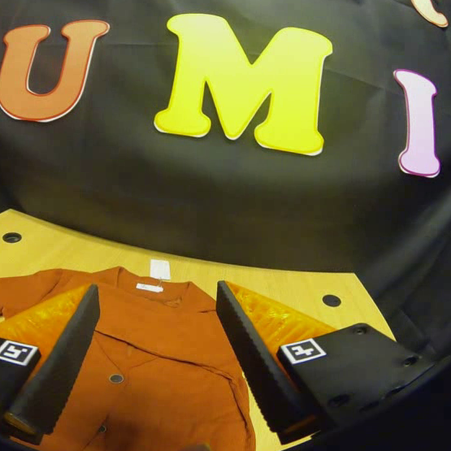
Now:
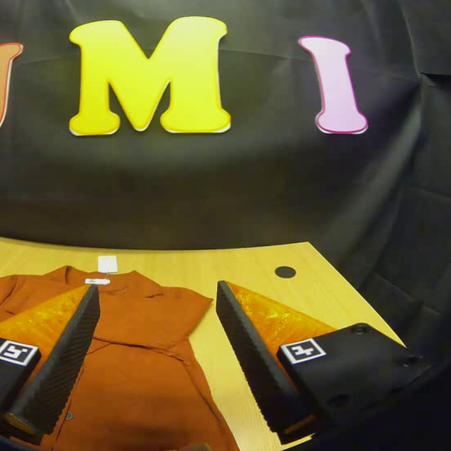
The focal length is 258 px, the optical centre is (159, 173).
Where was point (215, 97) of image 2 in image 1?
[313, 118]
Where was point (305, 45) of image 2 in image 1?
[399, 78]
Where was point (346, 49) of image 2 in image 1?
[433, 89]
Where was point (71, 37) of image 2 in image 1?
[169, 25]
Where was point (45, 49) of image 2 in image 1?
[136, 33]
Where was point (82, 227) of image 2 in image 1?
[141, 227]
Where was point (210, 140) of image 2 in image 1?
[299, 162]
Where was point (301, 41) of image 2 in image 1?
[395, 73]
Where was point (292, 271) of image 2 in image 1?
[338, 301]
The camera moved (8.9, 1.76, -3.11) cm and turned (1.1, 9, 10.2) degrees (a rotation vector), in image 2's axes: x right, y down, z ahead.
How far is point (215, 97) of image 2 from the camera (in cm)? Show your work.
In image 1: (313, 118)
Lens distortion: too large to triangulate
Estimated depth ≈ 52.8 cm
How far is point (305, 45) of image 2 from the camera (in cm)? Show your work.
In image 1: (399, 78)
Lens distortion: too large to triangulate
Estimated depth ≈ 49.9 cm
